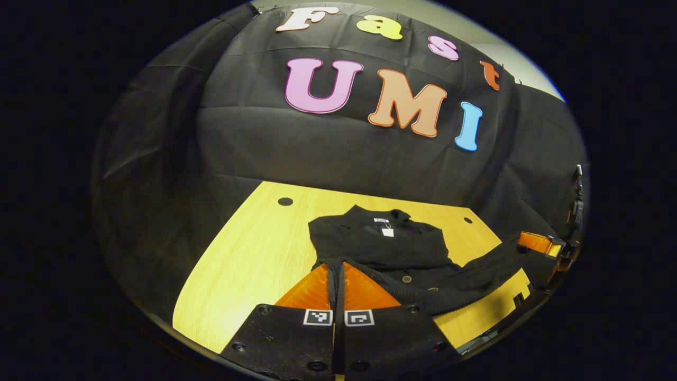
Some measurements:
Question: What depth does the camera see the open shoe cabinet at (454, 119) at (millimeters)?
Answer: not in the image

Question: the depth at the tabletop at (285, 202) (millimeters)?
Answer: 525 millimetres

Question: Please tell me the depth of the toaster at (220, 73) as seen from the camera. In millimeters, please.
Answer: not in view

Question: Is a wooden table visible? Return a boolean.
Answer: true

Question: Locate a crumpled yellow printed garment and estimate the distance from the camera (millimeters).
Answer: no crumpled yellow printed garment in view

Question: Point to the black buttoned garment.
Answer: (381, 246)

